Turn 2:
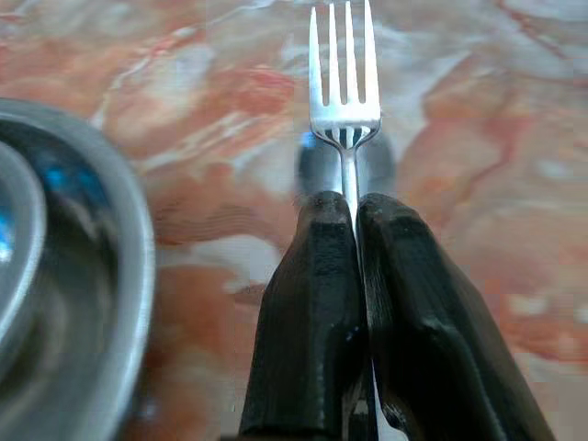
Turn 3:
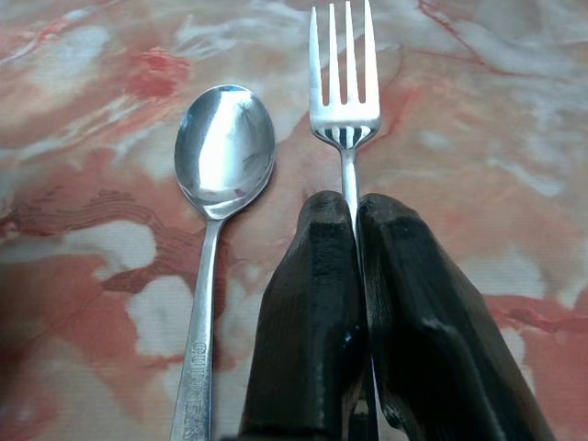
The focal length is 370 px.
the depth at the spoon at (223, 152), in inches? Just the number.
5.4

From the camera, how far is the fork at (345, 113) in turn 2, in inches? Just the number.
5.5

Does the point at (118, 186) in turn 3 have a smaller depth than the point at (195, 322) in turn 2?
no

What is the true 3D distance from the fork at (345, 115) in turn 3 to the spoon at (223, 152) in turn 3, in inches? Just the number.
1.9

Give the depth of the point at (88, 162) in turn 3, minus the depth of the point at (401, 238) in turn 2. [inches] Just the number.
3.5

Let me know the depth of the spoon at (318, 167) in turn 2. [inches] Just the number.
6.1

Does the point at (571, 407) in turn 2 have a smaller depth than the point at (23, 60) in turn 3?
yes

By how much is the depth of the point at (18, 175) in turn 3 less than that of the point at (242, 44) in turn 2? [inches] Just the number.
3.0

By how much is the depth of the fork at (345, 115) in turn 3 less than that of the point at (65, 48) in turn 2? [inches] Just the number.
3.9

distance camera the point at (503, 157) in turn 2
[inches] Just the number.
6.1

